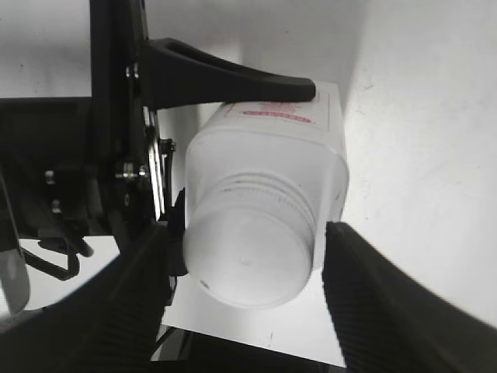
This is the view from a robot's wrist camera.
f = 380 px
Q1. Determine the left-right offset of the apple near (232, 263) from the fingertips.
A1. I can't see the apple here.

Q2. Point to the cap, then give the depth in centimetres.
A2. (252, 259), 11.5 centimetres

